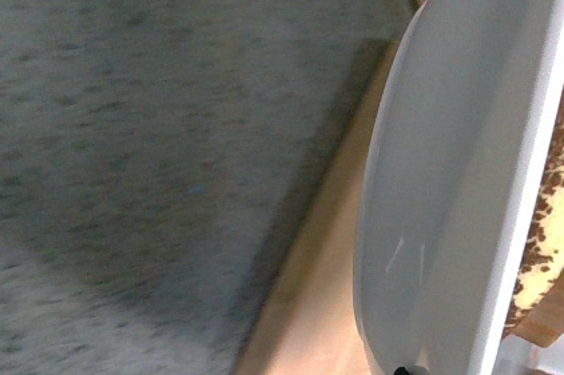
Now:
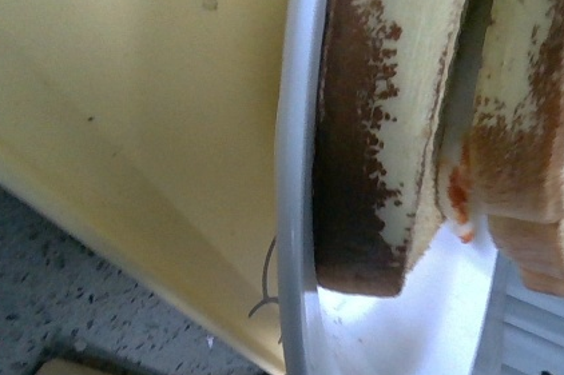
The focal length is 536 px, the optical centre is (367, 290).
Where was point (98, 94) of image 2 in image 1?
out of view
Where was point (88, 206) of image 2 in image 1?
out of view
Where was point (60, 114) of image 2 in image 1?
out of view
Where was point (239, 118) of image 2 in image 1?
out of view
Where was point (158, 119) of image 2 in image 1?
out of view
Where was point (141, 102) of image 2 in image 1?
out of view
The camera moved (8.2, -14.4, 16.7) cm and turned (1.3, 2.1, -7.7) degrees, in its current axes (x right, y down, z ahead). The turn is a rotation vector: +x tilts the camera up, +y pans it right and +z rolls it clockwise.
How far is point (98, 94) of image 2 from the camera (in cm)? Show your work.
Same point in image 1: out of view, so can't triangulate
Depth by eye ≈ 8.2 cm
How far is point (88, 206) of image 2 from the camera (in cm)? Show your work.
Same point in image 1: out of view, so can't triangulate
Depth by eye ≈ 8.5 cm
